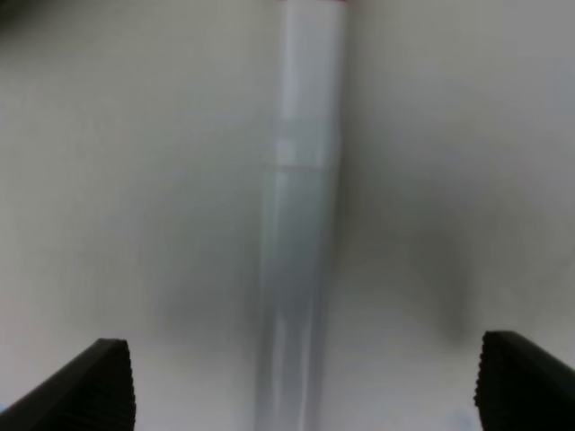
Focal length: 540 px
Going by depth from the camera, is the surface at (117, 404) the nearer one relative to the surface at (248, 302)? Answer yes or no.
Yes.
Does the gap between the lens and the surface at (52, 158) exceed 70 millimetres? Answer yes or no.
Yes.
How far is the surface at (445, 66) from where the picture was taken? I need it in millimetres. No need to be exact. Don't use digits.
One hundred twelve millimetres.
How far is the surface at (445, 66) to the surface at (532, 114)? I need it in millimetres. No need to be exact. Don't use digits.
Twenty-one millimetres.
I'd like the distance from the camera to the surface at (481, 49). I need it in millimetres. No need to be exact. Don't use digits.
One hundred eleven millimetres.
